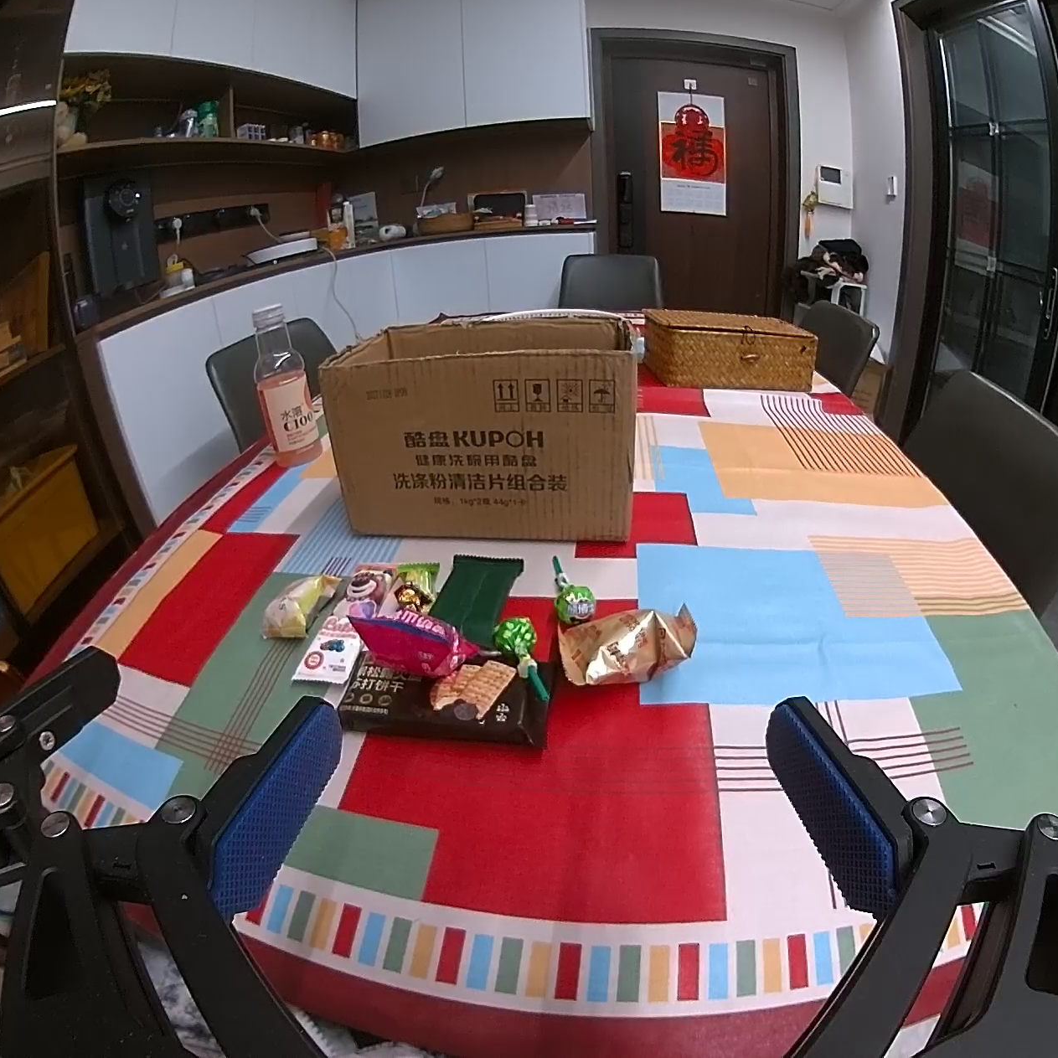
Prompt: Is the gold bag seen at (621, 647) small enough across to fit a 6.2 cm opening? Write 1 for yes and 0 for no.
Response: 1

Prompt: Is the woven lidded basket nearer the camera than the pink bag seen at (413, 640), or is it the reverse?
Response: pink bag

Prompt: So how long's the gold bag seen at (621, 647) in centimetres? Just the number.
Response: 7.6

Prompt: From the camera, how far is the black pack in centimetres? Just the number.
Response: 26.4

